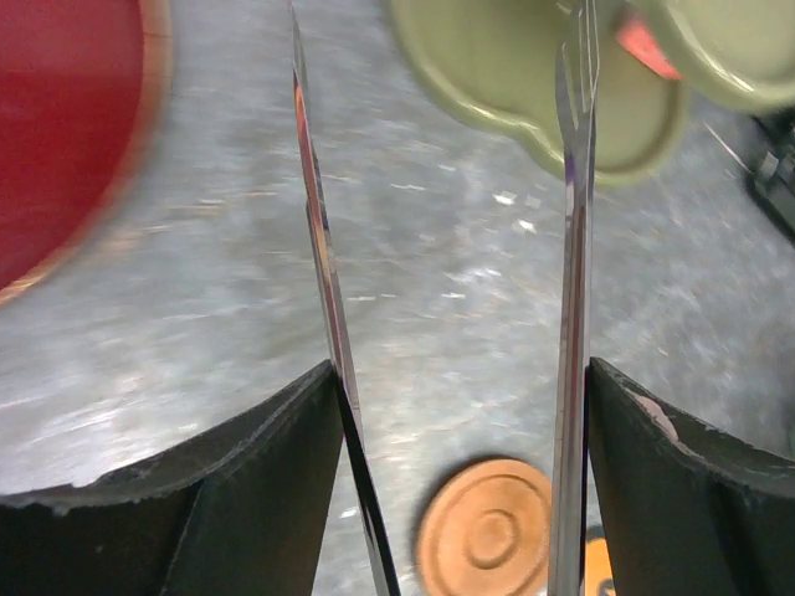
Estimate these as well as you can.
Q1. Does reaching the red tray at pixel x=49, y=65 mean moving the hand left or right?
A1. Left

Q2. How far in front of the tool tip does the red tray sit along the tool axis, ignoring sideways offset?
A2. About 6.9 inches

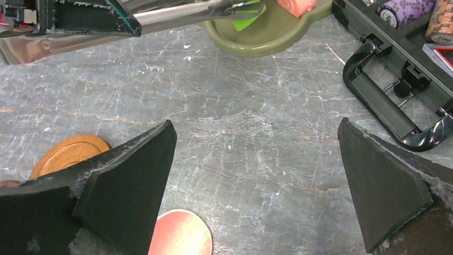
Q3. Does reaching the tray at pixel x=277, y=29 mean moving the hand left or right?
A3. Right

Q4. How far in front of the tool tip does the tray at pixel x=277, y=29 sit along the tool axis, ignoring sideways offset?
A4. About 10.4 inches

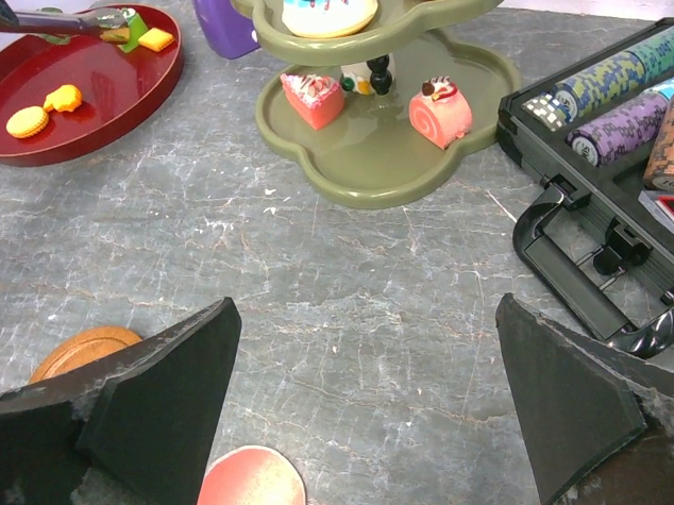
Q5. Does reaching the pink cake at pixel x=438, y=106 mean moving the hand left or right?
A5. Right

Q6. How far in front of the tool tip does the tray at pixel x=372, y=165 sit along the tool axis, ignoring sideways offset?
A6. About 10.6 inches

